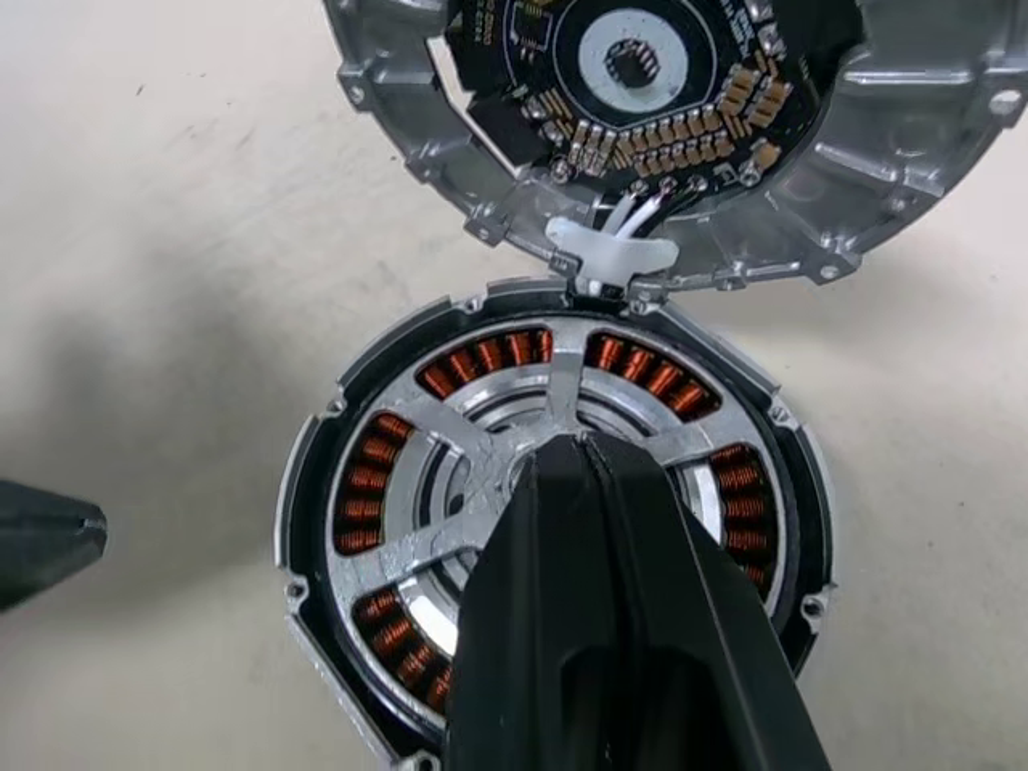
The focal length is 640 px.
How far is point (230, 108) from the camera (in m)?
0.206
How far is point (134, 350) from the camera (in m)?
0.163
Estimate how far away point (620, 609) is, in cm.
6.2
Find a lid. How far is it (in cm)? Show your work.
Pixel: (659, 145)
Opposite edges: (402, 150), (983, 150)
Size in the image = 983 − 402 = 581 px
True size ≈ 8.4 cm
Depth = focal length × true size ÷ size in the image = 640 × 8.4 ÷ 581 = 9.3 cm
